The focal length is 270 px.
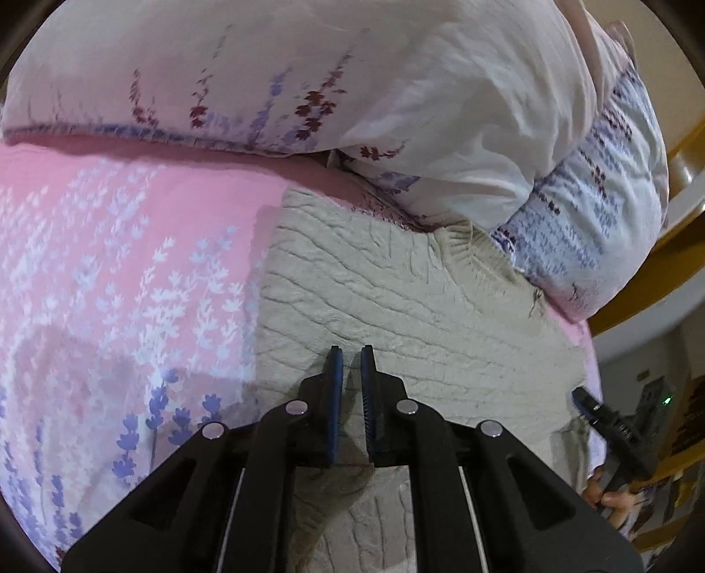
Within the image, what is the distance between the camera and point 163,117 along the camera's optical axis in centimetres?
10.4

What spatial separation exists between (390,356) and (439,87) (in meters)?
0.145

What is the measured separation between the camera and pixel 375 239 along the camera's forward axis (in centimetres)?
17.0

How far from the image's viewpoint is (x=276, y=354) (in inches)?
4.45

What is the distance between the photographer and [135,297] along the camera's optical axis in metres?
0.093

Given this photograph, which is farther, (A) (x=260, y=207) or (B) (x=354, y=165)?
(B) (x=354, y=165)

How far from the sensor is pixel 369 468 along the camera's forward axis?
0.352ft

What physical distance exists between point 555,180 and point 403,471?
32.0 cm

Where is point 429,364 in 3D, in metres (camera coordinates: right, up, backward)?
(0.047, -0.047, -0.154)

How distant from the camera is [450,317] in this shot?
183mm

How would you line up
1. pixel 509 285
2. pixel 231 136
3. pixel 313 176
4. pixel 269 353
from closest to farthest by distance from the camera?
pixel 269 353 < pixel 231 136 < pixel 313 176 < pixel 509 285

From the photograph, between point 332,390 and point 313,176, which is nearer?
point 332,390

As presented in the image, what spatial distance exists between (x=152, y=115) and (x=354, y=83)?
0.115 meters

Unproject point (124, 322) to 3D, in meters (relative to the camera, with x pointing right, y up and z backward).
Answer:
(-0.098, -0.015, -0.086)

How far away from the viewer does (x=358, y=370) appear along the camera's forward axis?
12.8 centimetres

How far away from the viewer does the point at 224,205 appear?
0.446ft

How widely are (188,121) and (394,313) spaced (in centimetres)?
16.6

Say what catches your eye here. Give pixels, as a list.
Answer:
- pink sheet (110, 246)
